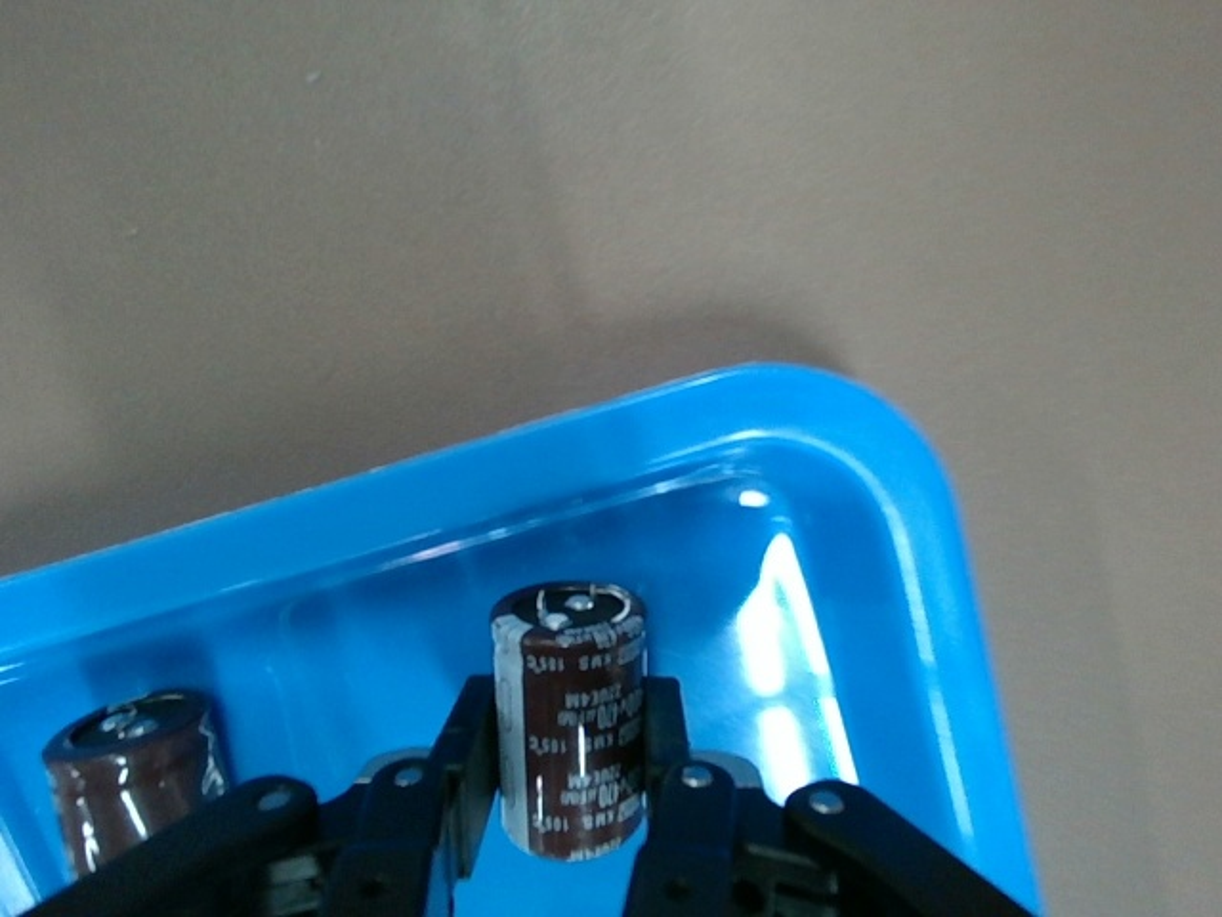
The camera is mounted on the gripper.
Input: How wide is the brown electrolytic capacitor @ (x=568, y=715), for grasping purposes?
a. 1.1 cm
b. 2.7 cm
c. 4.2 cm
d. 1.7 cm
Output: b
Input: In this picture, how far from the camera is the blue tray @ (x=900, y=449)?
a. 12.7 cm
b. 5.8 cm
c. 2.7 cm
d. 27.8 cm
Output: a
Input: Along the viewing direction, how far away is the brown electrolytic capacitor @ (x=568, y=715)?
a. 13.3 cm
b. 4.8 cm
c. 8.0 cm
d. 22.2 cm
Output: a
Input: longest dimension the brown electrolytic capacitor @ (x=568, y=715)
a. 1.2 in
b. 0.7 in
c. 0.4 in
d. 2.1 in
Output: d
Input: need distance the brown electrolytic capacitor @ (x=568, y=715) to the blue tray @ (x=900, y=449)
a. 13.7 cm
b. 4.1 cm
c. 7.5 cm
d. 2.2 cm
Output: c
